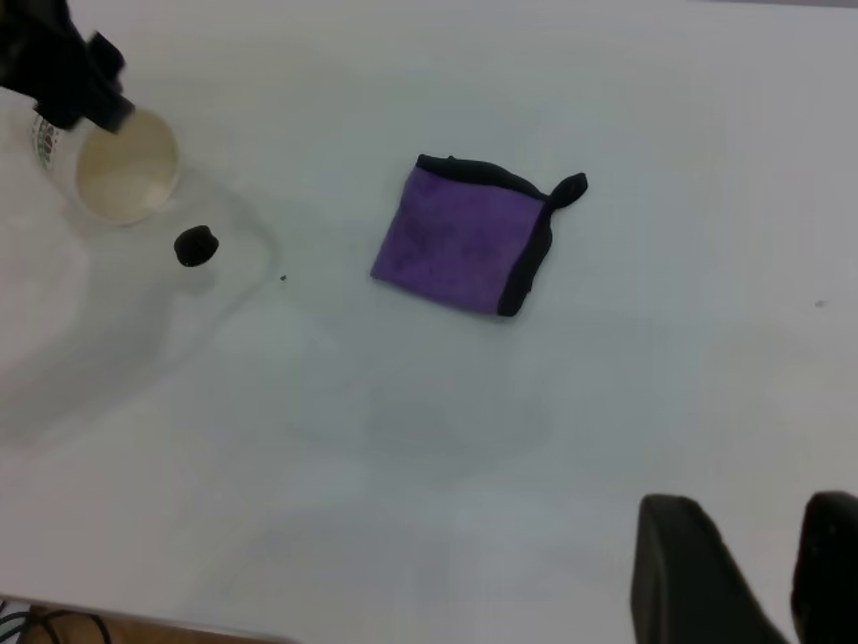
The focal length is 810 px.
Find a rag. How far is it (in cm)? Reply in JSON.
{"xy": [463, 247], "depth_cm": 59.0}
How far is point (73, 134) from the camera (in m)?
0.562
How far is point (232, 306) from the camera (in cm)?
58.0
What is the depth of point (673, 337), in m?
0.546
